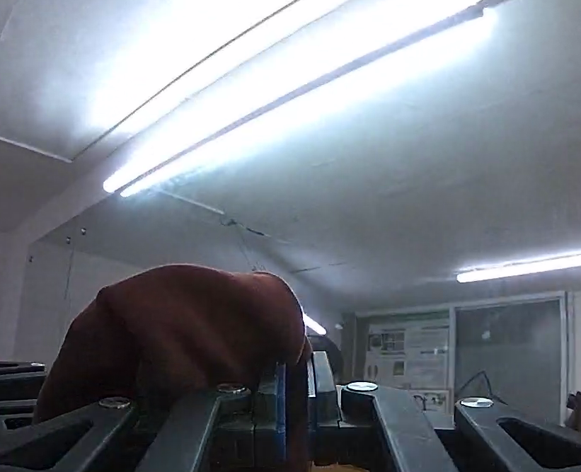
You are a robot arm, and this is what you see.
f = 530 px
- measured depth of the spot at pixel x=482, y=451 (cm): 7.4
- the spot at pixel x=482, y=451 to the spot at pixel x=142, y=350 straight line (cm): 6.8
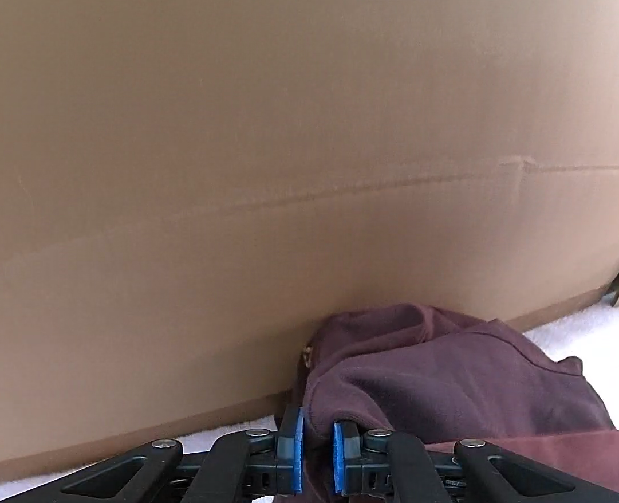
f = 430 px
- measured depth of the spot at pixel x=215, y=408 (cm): 26.8
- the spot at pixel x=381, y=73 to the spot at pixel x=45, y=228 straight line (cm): 16.4
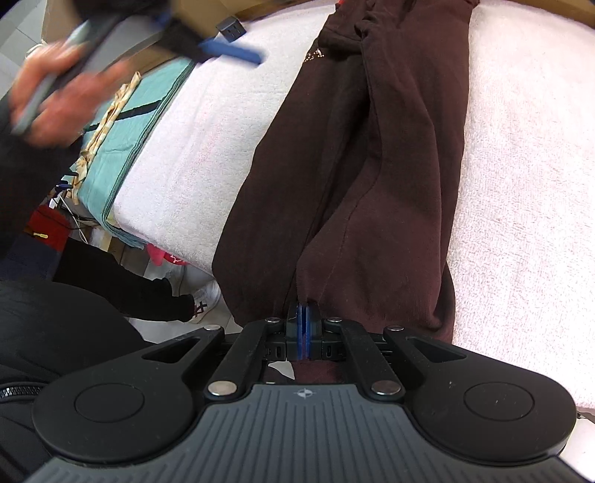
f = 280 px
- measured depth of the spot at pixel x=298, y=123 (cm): 22.4
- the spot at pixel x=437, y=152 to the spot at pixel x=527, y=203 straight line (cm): 7.5
